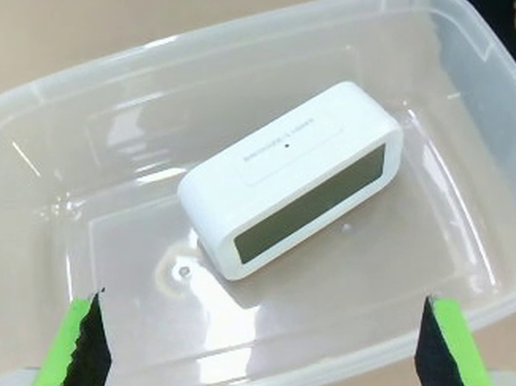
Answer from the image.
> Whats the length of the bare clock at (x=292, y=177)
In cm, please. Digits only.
13.3
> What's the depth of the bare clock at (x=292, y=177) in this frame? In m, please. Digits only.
0.319
